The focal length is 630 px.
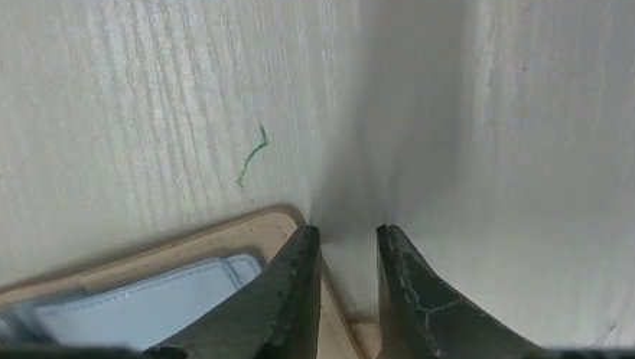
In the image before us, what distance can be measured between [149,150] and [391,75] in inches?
2.34

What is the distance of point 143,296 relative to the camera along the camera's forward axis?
0.17 metres

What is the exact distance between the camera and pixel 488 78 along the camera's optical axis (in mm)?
133

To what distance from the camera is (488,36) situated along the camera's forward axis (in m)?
0.13

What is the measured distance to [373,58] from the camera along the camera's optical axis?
0.435 feet

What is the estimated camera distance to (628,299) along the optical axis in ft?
0.52

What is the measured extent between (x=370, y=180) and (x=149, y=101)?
0.05 meters

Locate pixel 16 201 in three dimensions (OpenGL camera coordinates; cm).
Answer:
(-7.4, -0.5, -15.9)

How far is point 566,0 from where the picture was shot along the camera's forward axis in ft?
0.40

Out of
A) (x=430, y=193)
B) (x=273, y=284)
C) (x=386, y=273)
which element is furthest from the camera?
(x=430, y=193)

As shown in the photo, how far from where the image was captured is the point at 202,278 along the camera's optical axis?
0.17 m

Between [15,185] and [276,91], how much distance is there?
0.07 meters

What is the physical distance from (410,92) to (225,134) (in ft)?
0.14

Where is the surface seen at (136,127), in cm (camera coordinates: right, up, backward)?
(-4.1, 1.2, -14.6)

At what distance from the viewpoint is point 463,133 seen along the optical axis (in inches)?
5.50

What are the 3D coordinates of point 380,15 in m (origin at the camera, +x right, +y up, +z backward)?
(0.013, 0.034, -0.128)

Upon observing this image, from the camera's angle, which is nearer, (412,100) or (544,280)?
(412,100)

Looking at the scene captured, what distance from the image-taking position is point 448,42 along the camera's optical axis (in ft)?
0.42

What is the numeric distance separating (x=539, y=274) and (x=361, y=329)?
49mm

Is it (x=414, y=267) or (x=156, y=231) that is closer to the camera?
(x=414, y=267)

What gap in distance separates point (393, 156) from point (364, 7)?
35 mm

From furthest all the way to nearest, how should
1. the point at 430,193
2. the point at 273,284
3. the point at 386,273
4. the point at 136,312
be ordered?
the point at 136,312 → the point at 430,193 → the point at 386,273 → the point at 273,284

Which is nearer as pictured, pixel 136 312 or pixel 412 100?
pixel 412 100
